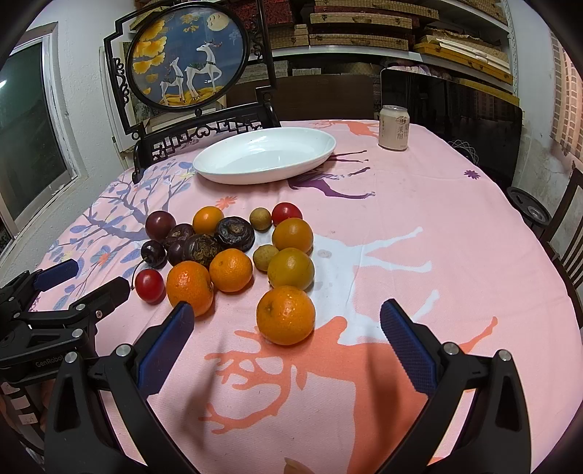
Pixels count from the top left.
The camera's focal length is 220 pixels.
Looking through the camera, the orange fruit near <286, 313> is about 13.4 centimetres away.
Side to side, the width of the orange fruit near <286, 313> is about 3.9 centimetres.
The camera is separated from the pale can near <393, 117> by 35.8 centimetres.
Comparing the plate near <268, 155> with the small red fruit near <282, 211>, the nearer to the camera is the small red fruit.
